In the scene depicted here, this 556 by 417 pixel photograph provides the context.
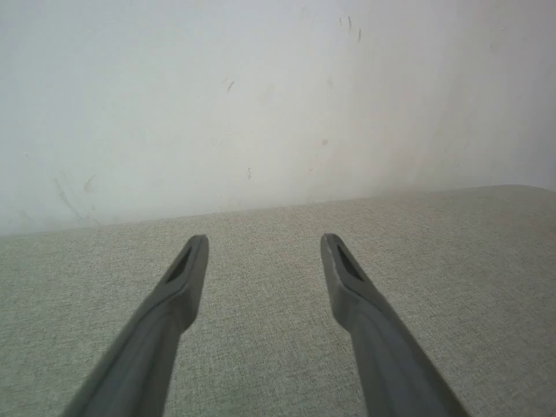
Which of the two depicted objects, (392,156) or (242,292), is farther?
(392,156)

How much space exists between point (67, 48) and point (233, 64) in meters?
0.190

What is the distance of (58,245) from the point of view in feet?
0.887

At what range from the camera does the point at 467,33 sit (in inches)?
17.20

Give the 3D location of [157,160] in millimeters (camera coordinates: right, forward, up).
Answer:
(-173, 409, 69)

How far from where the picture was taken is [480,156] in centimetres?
59.5

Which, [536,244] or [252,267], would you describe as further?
[536,244]

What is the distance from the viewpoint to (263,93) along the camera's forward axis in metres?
0.400

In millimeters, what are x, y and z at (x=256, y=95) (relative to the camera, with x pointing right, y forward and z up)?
(-30, 398, 158)

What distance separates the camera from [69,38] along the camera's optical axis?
0.305m

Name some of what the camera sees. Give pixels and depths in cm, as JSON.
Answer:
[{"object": "white wall", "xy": [255, 103], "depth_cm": 40.4}]

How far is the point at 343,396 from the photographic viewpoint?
0.510 ft

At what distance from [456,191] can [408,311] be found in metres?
0.280

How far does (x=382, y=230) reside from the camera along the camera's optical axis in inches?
12.06

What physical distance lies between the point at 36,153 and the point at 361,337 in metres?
0.452

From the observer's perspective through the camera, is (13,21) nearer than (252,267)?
No

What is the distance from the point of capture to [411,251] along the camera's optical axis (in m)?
0.272

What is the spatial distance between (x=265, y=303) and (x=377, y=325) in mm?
150
